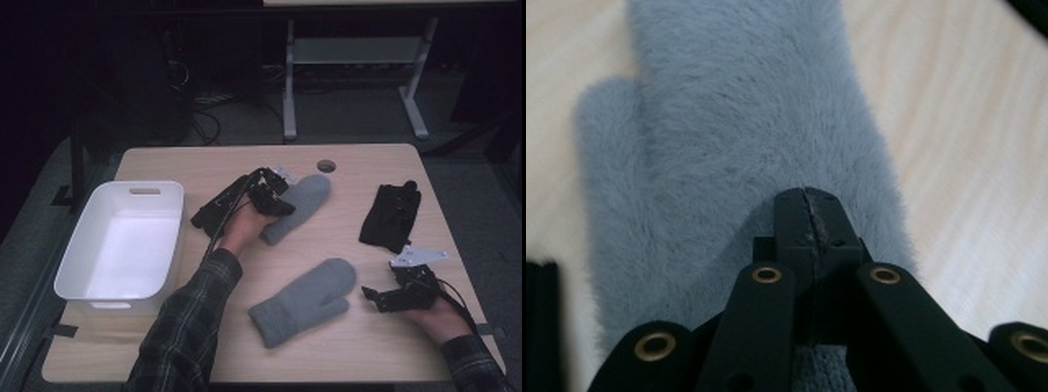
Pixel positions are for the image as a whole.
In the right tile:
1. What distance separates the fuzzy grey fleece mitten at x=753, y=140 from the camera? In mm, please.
121
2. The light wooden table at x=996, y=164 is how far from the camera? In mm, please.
148
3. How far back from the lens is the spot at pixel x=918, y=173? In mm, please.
142
